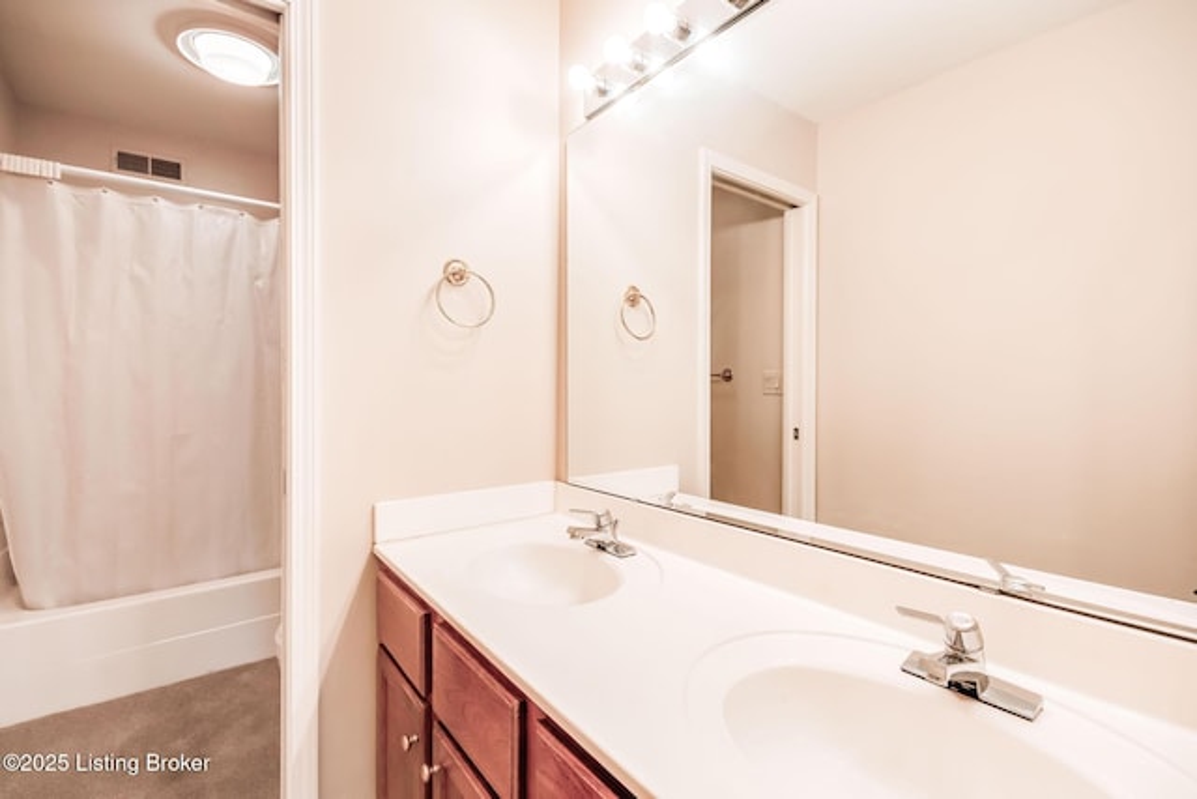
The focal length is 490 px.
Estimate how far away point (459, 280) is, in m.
1.31
